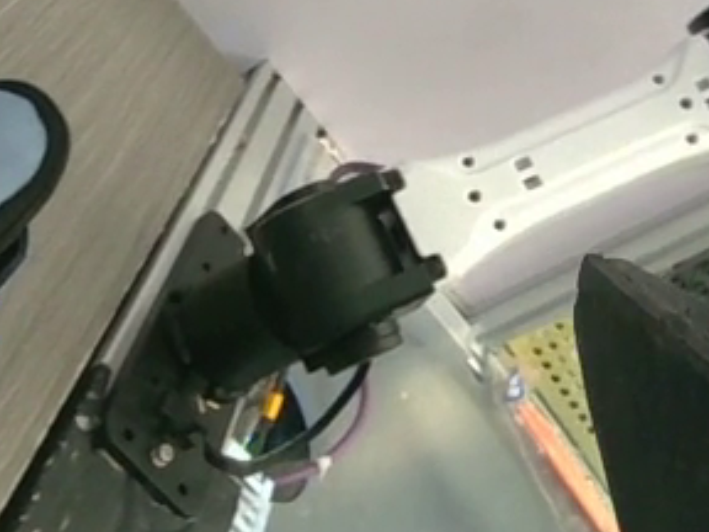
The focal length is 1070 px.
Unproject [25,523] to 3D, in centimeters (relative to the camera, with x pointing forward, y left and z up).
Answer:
(45.9, 14.0, -10.8)

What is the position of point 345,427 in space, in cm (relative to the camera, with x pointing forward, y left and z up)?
(69.9, 0.7, -10.1)

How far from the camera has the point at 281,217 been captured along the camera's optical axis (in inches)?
20.34

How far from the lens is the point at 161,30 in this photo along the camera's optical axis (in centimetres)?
72.9

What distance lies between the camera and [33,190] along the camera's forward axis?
362mm

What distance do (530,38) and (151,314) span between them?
0.374 meters

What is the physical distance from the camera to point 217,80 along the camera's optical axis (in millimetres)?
767

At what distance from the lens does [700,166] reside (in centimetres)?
54.7

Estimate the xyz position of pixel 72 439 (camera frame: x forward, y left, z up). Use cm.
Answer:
(50.0, 13.2, -8.0)

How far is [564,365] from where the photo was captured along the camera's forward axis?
957 mm

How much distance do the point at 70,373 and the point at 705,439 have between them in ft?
1.471

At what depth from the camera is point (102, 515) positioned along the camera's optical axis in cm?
49.5

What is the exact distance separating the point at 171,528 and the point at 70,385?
85 mm

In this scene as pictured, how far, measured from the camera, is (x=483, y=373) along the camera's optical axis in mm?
920

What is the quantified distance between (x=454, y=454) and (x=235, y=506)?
10.89 inches

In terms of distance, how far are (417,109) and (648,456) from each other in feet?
2.376

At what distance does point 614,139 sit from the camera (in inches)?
20.81
